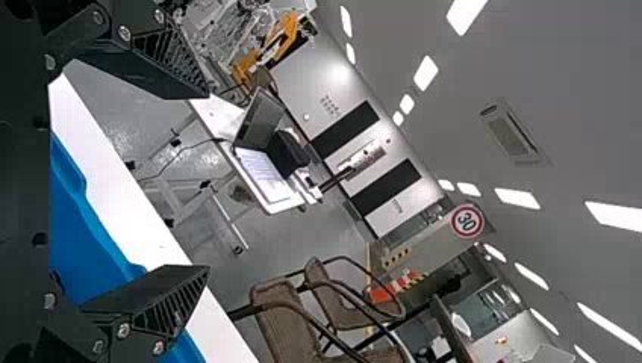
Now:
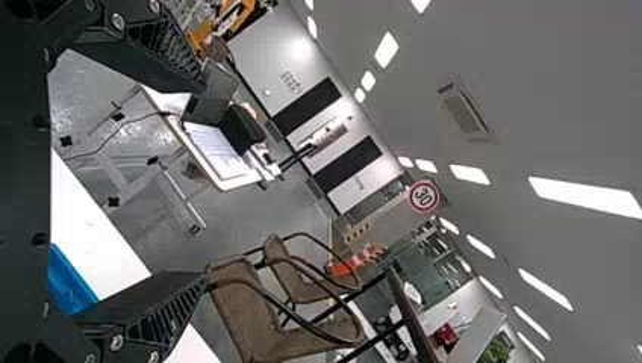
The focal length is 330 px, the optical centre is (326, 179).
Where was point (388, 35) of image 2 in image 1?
[427, 59]
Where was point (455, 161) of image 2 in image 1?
[500, 184]
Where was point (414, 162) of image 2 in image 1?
[455, 185]
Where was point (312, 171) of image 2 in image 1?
[350, 194]
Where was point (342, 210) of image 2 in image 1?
[380, 234]
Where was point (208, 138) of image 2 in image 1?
[256, 162]
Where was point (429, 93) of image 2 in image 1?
[473, 115]
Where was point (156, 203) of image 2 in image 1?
[204, 224]
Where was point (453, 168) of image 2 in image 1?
[498, 192]
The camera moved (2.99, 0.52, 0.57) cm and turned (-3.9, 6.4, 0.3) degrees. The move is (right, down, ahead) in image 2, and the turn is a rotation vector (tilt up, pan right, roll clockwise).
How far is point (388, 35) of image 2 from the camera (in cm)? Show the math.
In image 1: (427, 59)
Lens distortion: small
Without the rotation = (427, 59) rotated by (3.9, -6.4, -0.3) degrees = (389, 36)
Disparity in x = 389 − 388 = 1 px, too small to triangulate
Depth ≈ 466.5 cm
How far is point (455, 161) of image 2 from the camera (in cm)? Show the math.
In image 1: (500, 184)
Lens distortion: small
Without the rotation = (500, 184) rotated by (3.9, -6.4, -0.3) degrees = (455, 161)
Disparity in x = 455 − 455 = 0 px, too small to triangulate
Depth ≈ 557.4 cm
